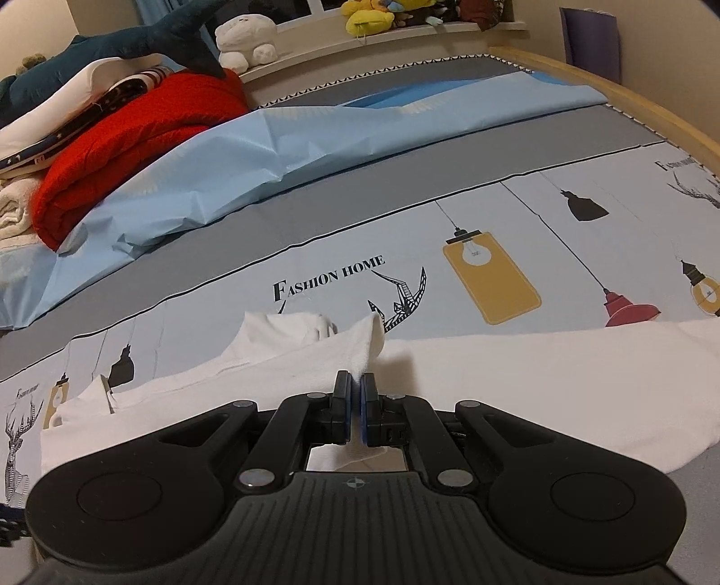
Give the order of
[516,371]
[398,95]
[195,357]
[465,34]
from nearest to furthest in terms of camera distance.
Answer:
[516,371]
[195,357]
[398,95]
[465,34]

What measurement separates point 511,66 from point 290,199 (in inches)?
34.90

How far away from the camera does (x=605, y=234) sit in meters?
0.304

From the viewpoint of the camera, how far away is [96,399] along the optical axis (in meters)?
0.306

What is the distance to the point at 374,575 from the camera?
35 mm

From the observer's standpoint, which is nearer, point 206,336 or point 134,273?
point 206,336

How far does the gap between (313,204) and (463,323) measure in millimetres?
293

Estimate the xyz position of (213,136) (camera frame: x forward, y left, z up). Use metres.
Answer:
(0.496, 0.249, 0.287)

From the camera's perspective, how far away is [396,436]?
0.092 metres

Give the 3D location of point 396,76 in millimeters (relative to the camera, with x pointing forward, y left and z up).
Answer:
(851, -118, 683)

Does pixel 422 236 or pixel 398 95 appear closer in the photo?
pixel 422 236

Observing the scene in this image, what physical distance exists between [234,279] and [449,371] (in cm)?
28.9

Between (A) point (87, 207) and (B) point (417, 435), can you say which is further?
(A) point (87, 207)

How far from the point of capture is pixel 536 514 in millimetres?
43

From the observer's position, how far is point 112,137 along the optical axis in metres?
0.458

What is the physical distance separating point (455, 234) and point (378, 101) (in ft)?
1.670

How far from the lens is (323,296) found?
0.350 m

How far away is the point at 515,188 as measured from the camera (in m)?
0.391

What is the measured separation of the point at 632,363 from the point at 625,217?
213mm

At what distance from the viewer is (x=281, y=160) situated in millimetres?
493

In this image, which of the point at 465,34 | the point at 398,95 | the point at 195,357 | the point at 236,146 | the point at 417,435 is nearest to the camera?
the point at 417,435

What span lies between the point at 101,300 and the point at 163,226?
18.7 cm

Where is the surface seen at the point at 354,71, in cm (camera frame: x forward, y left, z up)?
(93.5, 0.9, 76.9)
